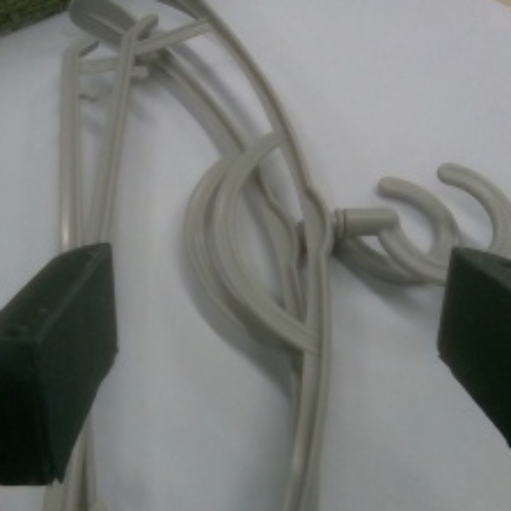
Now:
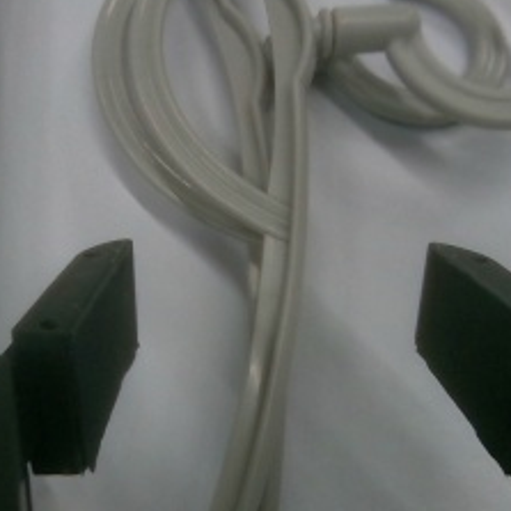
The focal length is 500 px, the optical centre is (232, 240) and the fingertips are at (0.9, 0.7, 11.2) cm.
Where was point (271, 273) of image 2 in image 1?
[309, 379]
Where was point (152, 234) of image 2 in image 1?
[223, 353]
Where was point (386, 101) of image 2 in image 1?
[380, 266]
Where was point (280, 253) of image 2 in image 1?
[315, 364]
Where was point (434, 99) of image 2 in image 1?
[409, 267]
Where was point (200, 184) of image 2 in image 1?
[255, 310]
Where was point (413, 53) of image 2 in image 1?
[395, 239]
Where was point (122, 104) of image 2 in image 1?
[201, 250]
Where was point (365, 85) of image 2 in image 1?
[366, 256]
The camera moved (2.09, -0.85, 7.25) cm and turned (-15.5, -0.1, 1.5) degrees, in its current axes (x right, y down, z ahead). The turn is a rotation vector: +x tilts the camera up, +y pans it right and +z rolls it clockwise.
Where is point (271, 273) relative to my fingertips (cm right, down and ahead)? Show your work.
Same point in image 1: (309, 379)
Lens distortion: small
Without the rotation = (309, 379) rotated by (15.5, 0.1, -1.5) degrees = (309, 238)
Shift in x = 309 - 271 = 38 px
Pixels from centre = 309 - 232 = 77 px
Depth = (focal length * move right - pixels from centre * move ahead) / shift = (500 * 2.09 - 77 * 7.25) / 38 = (1045 - 558.25) / 38 = 486.75 / 38 = 12.8 cm
Right of the camera = (x - centre x) * depth / focal length = (271 - 232) * 12.8 / 500 = 1.0 cm
Down from the camera = (y - centre y) * depth / focal length = (273 - 240) * 12.8 / 500 = 0.8 cm
From the fingertips = (right, down, depth) - fingertips = (1.0, 0.8, 12.8) - (0.9, 0.7, 11.2) = (0.1, 0.1, 1.6) cm
Would closing now pinch that exact spot? maybe
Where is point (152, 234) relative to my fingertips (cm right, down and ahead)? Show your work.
Same point in image 1: (223, 353)
Lens distortion: small
Without the rotation = (223, 353) rotated by (15.5, 0.1, -1.5) degrees = (225, 216)
Shift in x = 225 - 152 = 73 px
Pixels from centre = 225 - 232 = -7 px
Depth = (focal length * move right - pixels from centre * move ahead) / shift = (500 * 2.09 - (-7) * 7.25) / 73 = (1045 - (-50.75)) / 73 = 1095.75 / 73 = 15.0 cm
Right of the camera = (x - centre x) * depth / focal length = (152 - 232) * 15.0 / 500 = -2.4 cm
Down from the camera = (y - centre y) * depth / focal length = (234 - 240) * 15.0 / 500 = -0.2 cm
From the fingertips = (right, down, depth) - fingertips = (-2.4, -0.2, 15.0) - (0.9, 0.7, 11.2) = (-3.3, -0.9, 3.8) cm
Would closing now pinch that exact spot? no
